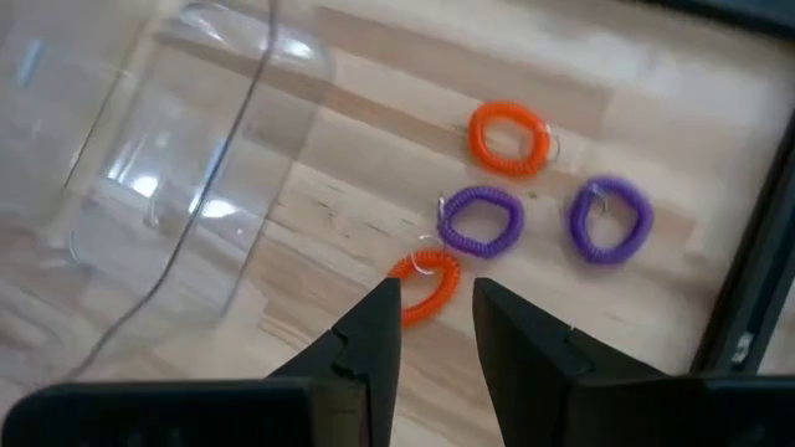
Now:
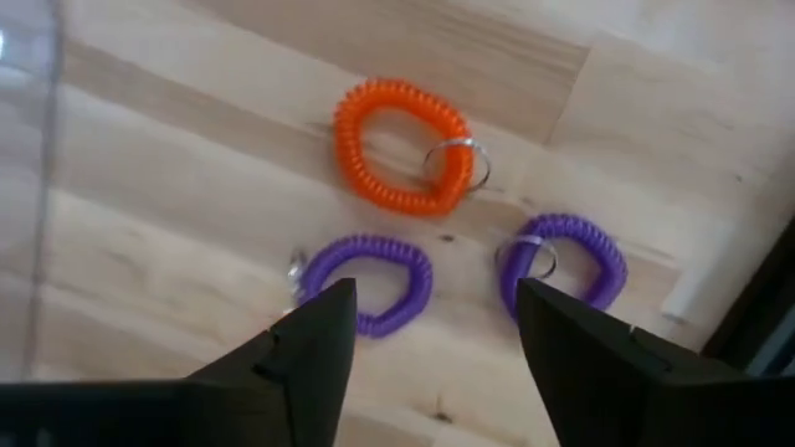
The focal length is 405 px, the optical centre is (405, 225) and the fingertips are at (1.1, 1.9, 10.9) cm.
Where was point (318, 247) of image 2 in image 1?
[451, 198]
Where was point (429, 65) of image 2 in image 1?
[524, 95]
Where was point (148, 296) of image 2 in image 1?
[333, 231]
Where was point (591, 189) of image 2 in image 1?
[626, 164]
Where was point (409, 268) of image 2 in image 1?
[509, 210]
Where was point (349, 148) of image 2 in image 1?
[477, 137]
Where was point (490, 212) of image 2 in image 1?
[561, 177]
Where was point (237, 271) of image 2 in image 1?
[396, 213]
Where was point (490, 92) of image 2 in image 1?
[559, 109]
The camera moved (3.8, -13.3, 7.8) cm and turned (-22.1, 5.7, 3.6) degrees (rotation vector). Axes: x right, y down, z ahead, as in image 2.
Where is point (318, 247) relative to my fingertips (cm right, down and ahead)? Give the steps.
In image 1: (451, 198)
Lens distortion: small
Without the rotation = (451, 198) rotated by (22.1, -5.7, -3.6) degrees = (406, 27)
Shift in y = 27 − 247 = -220 px
Pixels from centre = 27 − 225 = -198 px
Depth = (focal length × move down − pixels from centre × move ahead) ÷ shift = (405 × (-13.3) − (-198) × 7.8) ÷ (-220) = (-5386.5 − (-1544.4)) ÷ (-220) = -3842.1 ÷ (-220) = 17.5 cm
Right of the camera = (x − centre x) × depth ÷ focal length = (318 − 405) × 17.5 ÷ 405 = -3.8 cm
Down from the camera = (y − centre y) × depth ÷ focal length = (247 − 225) × 17.5 ÷ 405 = 1.0 cm
Offset = (right, down, depth) − fingertips = (-3.8, 1.0, 17.5) − (1.1, 1.9, 10.9) = (-4.9, -0.9, 6.6) cm
Between the fingers? no
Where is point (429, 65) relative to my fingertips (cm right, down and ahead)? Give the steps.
In image 1: (524, 95)
Lens distortion: small
Without the rotation = (524, 95) rotated by (22.1, -5.7, -3.6) degrees = (488, -115)
Shift in y = -115 − 65 = -180 px
Pixels from centre = -115 − 225 = -340 px
Depth = (focal length × move down − pixels from centre × move ahead) ÷ shift = (405 × (-13.3) − (-340) × 7.8) ÷ (-180) = (-5386.5 − (-2652)) ÷ (-180) = -2734.5 ÷ (-180) = 15.2 cm
Right of the camera = (x − centre x) × depth ÷ focal length = (429 − 405) × 15.2 ÷ 405 = 0.9 cm
Down from the camera = (y − centre y) × depth ÷ focal length = (65 − 225) × 15.2 ÷ 405 = -6.0 cm
Offset = (right, down, depth) − fingertips = (0.9, -6.0, 15.2) − (1.1, 1.9, 10.9) = (-0.2, -7.9, 4.3) cm
Between the fingers? no
